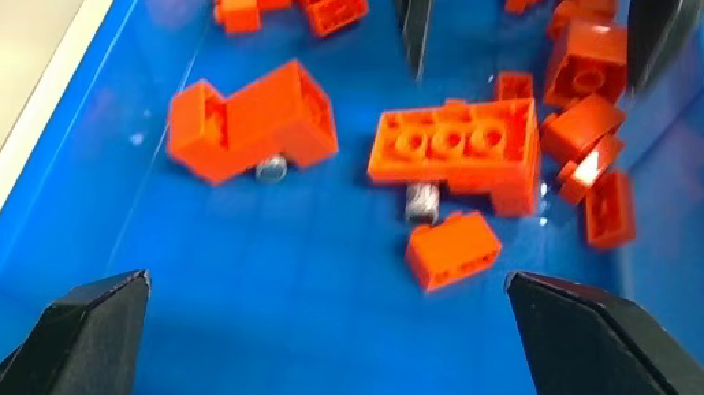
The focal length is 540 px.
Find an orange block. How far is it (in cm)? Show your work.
Location: (454, 250)
Endpoints: (409, 265), (493, 231)
Size in the image = √((493 − 409)² + (265 − 231)²) = 91 px
True size ≈ 3.3 cm
Distance from the camera = focal length × true size ÷ size in the image = 540 × 3.3 ÷ 91 = 19.6 cm
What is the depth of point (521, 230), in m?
0.215
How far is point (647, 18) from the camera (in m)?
0.161
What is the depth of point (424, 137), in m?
0.212
